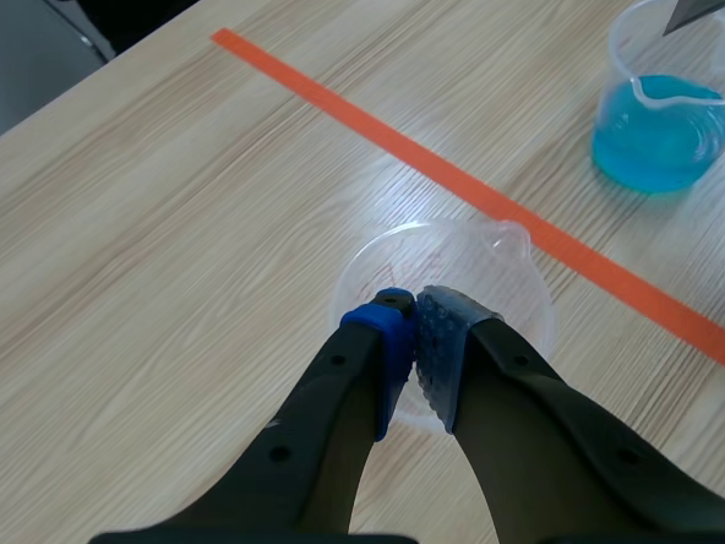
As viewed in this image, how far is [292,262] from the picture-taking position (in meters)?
0.331

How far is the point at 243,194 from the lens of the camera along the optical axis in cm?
36.9

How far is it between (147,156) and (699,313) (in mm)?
416

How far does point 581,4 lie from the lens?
16.30 inches

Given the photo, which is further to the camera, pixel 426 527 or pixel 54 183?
pixel 54 183

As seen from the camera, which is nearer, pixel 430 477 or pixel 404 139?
pixel 430 477

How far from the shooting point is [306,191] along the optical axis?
0.360 meters

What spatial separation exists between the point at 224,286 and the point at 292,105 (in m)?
0.172

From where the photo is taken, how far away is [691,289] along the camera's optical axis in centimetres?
27.3

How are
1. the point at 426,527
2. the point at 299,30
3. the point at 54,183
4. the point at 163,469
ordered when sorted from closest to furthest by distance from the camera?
the point at 426,527 → the point at 163,469 → the point at 54,183 → the point at 299,30

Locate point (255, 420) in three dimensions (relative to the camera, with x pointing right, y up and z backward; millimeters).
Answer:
(-63, -87, -280)

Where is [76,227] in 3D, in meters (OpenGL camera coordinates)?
(-0.223, 0.035, -0.382)

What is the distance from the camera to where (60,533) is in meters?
0.267

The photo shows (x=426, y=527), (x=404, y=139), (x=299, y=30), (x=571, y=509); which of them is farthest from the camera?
(x=299, y=30)

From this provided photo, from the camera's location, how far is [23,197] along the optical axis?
0.408 meters

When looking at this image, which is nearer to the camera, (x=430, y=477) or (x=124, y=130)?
(x=430, y=477)

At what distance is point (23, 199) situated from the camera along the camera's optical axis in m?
0.408

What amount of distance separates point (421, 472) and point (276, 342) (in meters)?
0.118

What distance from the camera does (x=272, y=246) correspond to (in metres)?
0.340

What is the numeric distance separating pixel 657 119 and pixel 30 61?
99.2cm

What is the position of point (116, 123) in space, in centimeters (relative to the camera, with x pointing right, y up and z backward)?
(-21.9, 13.3, -43.7)

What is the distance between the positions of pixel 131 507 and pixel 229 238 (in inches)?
7.11

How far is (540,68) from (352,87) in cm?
15.3
